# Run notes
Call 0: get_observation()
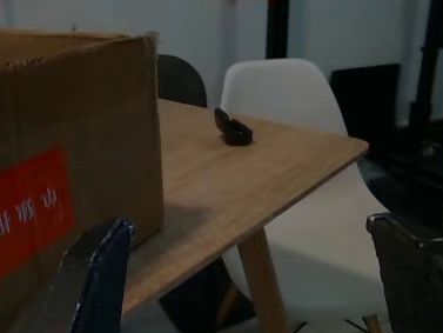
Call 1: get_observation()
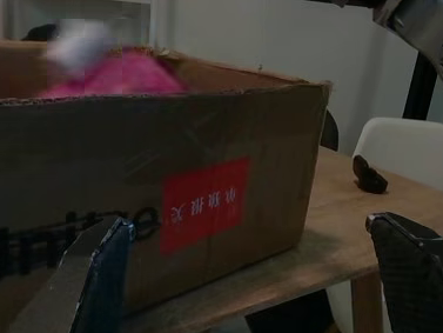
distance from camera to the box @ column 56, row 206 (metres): 0.279
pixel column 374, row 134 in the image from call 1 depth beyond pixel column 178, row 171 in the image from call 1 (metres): 0.660
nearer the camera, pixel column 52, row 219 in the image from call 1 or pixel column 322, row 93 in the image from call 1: pixel column 52, row 219 in the image from call 1
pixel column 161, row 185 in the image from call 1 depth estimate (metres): 0.330
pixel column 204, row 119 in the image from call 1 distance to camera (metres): 0.336
